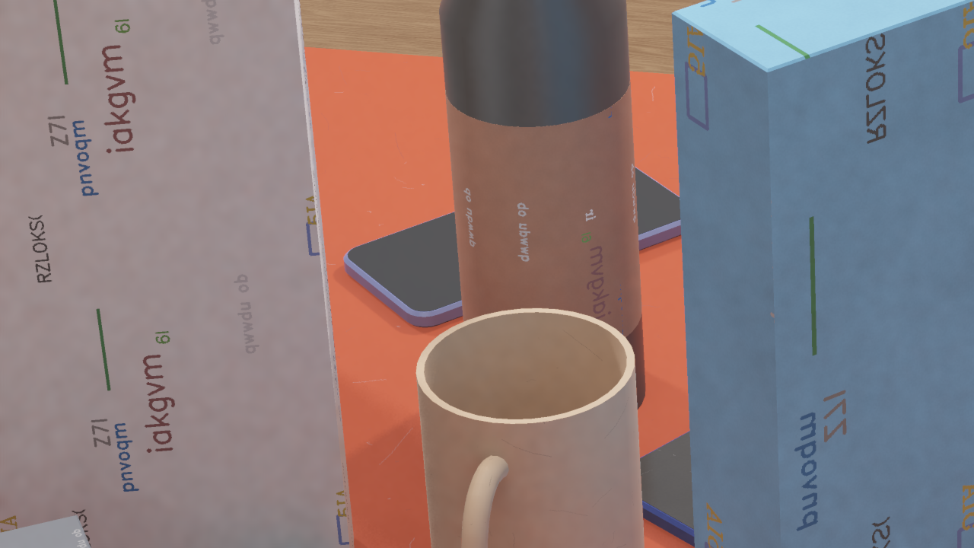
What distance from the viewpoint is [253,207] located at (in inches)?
51.75

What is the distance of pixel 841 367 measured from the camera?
1204 mm

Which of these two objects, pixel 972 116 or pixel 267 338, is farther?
pixel 267 338

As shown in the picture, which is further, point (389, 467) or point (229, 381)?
point (389, 467)

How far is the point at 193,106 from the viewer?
1293mm

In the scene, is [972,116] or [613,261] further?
[613,261]

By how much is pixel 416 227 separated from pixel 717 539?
428mm

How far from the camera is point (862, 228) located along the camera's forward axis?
46.55 inches

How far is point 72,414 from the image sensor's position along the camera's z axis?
4.445 ft

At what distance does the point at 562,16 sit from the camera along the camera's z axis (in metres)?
1.42

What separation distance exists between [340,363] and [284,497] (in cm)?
20.2

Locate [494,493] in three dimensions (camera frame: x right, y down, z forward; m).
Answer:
(0.003, 0.083, 1.349)

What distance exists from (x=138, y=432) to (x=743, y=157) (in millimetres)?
309

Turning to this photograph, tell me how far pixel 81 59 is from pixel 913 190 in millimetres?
305

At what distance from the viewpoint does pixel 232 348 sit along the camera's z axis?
134.4 centimetres

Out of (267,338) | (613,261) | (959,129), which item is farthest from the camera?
(613,261)

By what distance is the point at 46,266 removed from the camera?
132.2cm

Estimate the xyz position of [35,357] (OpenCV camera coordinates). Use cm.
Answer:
(-16.9, 3.1, 134.1)

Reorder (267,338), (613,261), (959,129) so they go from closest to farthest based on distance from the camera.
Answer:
(959,129) → (267,338) → (613,261)

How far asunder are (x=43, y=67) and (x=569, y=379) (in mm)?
259

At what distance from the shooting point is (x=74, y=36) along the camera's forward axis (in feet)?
4.19

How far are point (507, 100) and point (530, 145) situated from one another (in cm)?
2.2

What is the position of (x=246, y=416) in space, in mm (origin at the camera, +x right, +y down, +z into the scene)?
(-91, 54, 1359)
